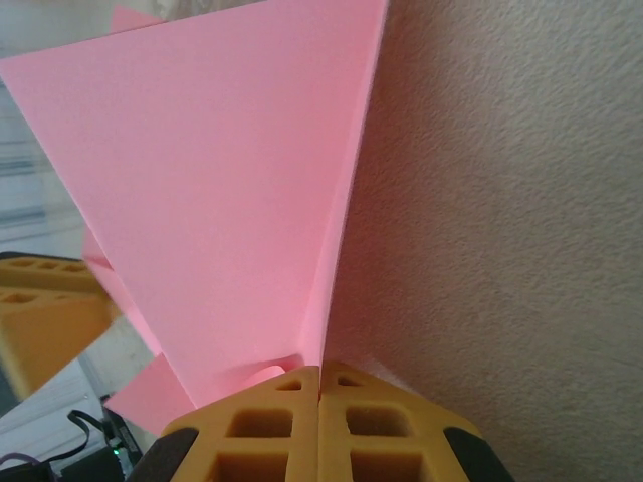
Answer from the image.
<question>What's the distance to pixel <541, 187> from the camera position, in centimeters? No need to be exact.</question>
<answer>6</answer>
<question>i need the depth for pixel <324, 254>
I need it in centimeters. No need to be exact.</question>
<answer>10</answer>
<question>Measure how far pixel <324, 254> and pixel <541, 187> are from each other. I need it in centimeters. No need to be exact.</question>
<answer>6</answer>
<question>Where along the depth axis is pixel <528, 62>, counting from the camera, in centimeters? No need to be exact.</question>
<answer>6</answer>
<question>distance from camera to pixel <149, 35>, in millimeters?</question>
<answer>100</answer>
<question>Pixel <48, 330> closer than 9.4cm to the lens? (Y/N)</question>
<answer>N</answer>
